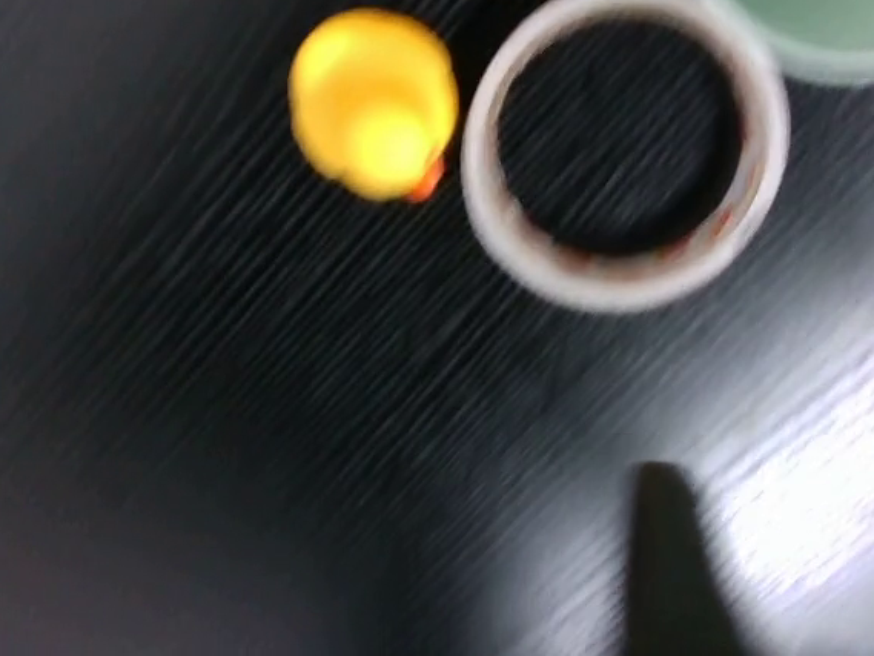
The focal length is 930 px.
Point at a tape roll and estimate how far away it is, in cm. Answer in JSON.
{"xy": [573, 278], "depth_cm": 29.8}
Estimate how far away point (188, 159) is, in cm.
30.8
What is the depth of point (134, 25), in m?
0.300
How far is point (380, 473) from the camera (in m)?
0.332
